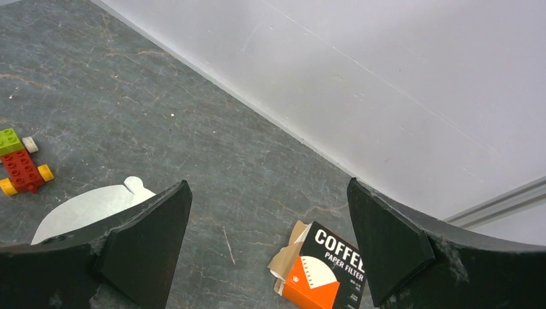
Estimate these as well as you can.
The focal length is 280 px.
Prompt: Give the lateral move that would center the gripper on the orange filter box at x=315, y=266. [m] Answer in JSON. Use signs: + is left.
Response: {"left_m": -0.076}

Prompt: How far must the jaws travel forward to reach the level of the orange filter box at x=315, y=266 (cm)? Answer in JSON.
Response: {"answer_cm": 6.9}

